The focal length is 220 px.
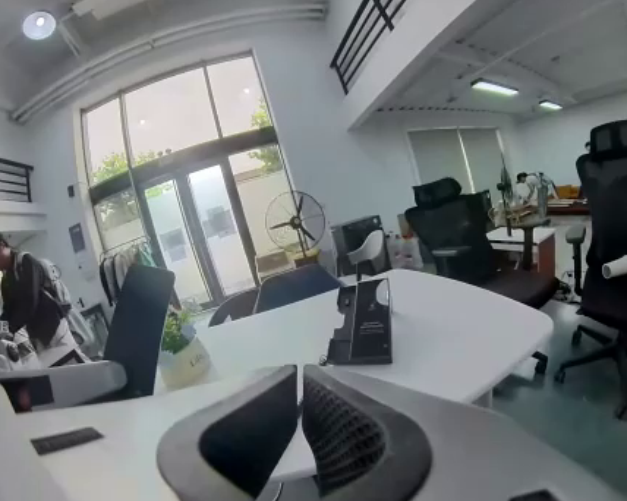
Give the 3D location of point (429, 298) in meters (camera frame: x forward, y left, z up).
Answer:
(0.519, -0.296, -0.118)

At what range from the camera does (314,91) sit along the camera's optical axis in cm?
338.0

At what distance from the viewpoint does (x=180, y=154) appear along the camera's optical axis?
319.1 centimetres

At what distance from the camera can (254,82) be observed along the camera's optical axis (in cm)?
339.8

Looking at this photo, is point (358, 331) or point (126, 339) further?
point (358, 331)

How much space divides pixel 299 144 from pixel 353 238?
1812 mm

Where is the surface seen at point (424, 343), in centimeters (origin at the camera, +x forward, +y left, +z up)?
(36.1, -20.2, -16.7)

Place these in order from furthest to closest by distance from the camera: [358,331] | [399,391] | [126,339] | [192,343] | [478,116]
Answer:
[478,116]
[192,343]
[358,331]
[126,339]
[399,391]

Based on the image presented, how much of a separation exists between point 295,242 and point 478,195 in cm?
388.8

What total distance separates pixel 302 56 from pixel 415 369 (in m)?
4.76

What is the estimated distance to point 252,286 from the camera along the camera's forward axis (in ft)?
11.80

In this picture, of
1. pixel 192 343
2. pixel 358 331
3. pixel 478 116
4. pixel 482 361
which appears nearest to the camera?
pixel 482 361

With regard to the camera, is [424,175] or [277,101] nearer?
[277,101]

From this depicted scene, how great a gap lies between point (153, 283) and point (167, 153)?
13.594 feet

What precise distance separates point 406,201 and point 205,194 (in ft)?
11.44

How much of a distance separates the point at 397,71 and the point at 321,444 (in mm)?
2930

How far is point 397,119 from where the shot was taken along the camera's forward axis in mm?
3704

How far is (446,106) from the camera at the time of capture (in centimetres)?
367.9

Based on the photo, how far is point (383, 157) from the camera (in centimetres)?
369.3

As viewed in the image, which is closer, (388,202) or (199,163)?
(199,163)

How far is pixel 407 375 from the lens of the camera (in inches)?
11.74

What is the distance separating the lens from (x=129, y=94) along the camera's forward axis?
2896 millimetres

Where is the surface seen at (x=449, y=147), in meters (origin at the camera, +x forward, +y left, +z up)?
(4.043, -2.838, 2.171)
